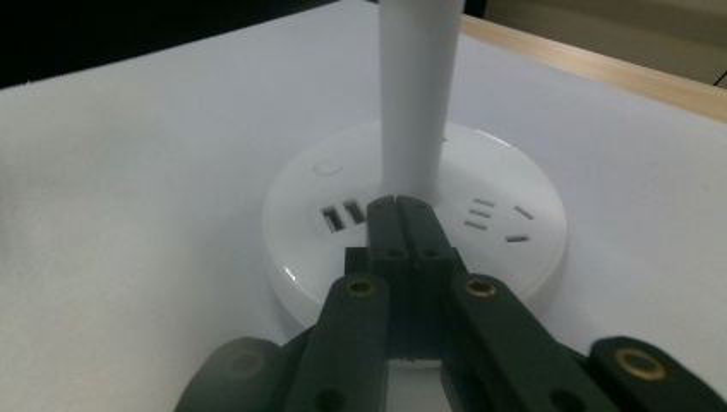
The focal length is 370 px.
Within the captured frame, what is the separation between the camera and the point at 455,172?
15.0 centimetres

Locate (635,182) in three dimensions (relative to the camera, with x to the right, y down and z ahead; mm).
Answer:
(136, -11, 185)

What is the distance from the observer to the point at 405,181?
124 millimetres

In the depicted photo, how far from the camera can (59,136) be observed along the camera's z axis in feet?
0.80

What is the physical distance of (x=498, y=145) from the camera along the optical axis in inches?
6.43

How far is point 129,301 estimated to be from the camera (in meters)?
0.15

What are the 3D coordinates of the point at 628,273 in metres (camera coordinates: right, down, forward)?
(0.106, 0.027, 0.147)

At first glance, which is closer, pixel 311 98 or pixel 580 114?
pixel 580 114

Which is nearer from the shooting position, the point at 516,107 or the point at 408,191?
the point at 408,191

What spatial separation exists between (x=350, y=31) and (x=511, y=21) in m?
1.28

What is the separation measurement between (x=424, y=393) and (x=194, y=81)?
285 millimetres

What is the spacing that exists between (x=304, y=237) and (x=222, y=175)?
3.91 inches

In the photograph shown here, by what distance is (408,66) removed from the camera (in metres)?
0.10

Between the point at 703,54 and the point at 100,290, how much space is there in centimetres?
141.9

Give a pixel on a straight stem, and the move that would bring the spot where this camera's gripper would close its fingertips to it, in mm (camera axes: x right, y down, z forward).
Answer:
[415, 95], offset (6, -38, -6)

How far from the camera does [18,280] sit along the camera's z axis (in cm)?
15.9

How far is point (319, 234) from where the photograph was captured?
130mm

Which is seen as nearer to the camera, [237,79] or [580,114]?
[580,114]
